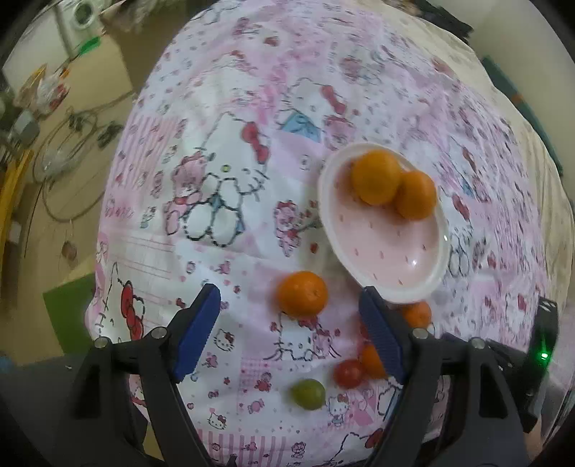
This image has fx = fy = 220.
**How far back from the lens is point (463, 285), in m? Digits only.**
0.242

**Give the depth of point (374, 279) relative to the camera. Answer in m. Digits only.**
0.211

**Next, the distance between point (463, 285) and point (237, 371). Answer in m. Digits only.**
0.312

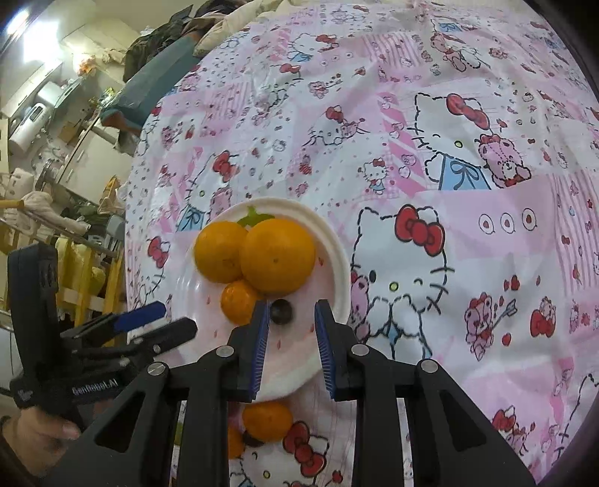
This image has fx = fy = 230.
**How far back from the lens is point (398, 66), in m? Digits only.**
0.218

**Give the depth of point (179, 380) relative to the camera. Answer in m. Digits only.**
0.063

**Next, the distance between point (288, 155) and point (273, 334). Answer in m. Digits only.**
0.191

